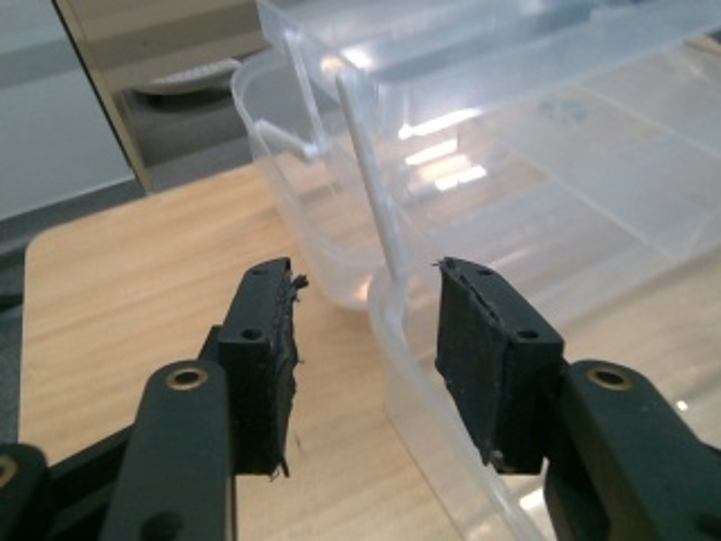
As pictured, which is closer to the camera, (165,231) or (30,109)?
(165,231)

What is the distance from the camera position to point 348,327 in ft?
1.155

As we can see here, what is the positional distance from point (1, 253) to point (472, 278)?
62.66 inches

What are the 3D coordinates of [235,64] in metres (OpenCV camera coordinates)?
(-0.465, -0.766, 1.769)

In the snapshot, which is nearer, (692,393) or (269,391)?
(269,391)

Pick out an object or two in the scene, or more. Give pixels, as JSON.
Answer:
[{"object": "thin upright plastic strut", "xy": [370, 192]}]

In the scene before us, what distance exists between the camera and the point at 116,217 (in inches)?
17.57

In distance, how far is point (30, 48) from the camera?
1061 millimetres

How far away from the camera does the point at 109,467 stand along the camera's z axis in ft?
0.205

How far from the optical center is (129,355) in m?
0.340

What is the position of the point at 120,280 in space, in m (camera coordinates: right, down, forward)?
(-0.200, 0.009, 0.390)

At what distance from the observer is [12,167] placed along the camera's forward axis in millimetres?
1201

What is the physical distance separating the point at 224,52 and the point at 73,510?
1447mm

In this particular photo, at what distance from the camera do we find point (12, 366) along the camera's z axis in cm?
103.8

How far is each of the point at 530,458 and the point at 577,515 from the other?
15mm

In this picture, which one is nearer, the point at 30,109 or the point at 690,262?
the point at 690,262

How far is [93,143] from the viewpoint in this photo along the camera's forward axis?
1259 mm

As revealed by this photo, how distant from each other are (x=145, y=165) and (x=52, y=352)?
4.392ft
